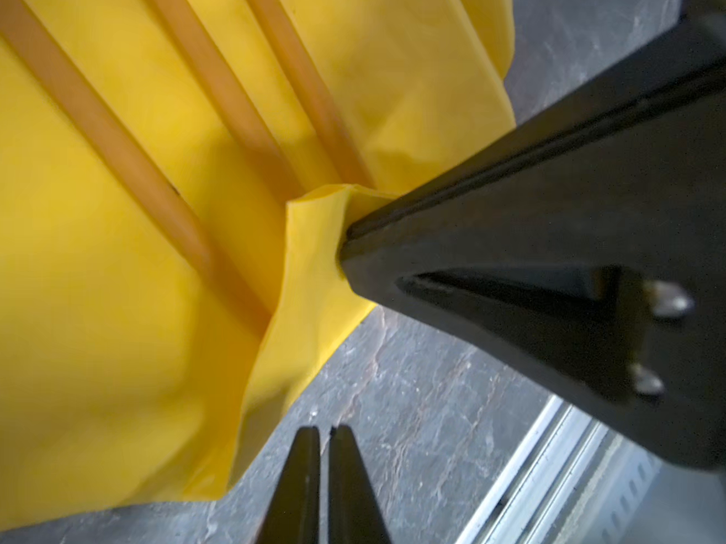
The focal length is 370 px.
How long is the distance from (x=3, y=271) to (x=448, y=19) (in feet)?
0.46

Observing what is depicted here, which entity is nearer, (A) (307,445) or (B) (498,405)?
(A) (307,445)

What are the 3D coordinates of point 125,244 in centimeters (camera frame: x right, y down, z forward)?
(-5.9, -0.6, 8.6)

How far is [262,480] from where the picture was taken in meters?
0.12

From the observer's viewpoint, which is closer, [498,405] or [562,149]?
[562,149]

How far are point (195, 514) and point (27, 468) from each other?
0.05 metres

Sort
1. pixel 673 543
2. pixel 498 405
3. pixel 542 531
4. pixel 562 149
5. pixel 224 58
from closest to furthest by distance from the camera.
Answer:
pixel 562 149, pixel 224 58, pixel 498 405, pixel 542 531, pixel 673 543

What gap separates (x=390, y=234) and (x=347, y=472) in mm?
47

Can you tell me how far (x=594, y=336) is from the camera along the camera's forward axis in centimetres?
8.8

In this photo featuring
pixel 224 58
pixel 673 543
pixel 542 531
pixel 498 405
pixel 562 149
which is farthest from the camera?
pixel 673 543

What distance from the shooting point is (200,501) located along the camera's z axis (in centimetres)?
10.7

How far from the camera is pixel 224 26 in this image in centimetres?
8.9

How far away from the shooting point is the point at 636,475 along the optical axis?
25.6cm

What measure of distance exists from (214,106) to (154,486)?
98 millimetres

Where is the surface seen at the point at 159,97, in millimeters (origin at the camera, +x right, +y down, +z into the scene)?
(-50, -41, 84)

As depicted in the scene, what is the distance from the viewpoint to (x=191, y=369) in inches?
3.96

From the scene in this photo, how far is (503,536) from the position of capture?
7.83 inches

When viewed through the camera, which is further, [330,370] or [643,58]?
[330,370]

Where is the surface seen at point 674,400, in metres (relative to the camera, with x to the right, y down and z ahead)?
(0.052, 0.020, 0.071)

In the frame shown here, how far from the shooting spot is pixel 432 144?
0.13 m

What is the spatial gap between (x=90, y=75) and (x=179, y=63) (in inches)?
0.79

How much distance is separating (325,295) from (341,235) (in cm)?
1.7

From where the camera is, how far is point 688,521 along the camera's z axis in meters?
0.31
